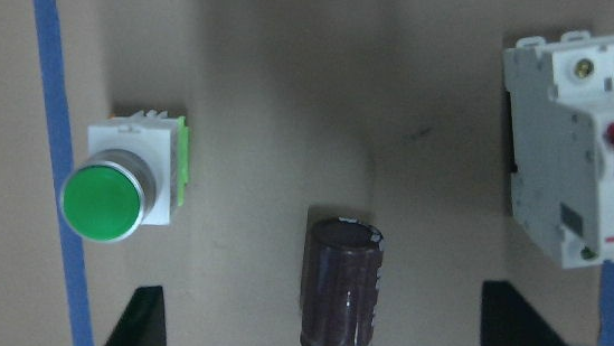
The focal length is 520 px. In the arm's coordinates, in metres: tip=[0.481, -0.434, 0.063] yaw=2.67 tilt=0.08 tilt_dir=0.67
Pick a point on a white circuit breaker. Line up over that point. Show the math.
White circuit breaker: at (569, 85)
Where the gripper would land: (312, 227)
Error right in the image ≈ 0.083 m
Error up in the image ≈ 0.062 m
Image right, in the arm's axes = (cos(yaw), sin(yaw)) = (cos(2.67), sin(2.67)) = (-0.891, 0.454)
Image up, in the arm's axes = (-sin(yaw), cos(yaw)) = (-0.454, -0.891)
Move = error right × image right + error up × image up = 0.083 × (-0.891, 0.454) + 0.062 × (-0.454, -0.891) = (-0.102, -0.018) m
New position = tip + move = (0.481, -0.434) + (-0.102, -0.018) = (0.379, -0.452) m
Distance to move = √((-0.102)² + (-0.018)²) = 0.104 m
Lined up before the move (within 0.02 m)? 0.104 ≥ 0.02, so no
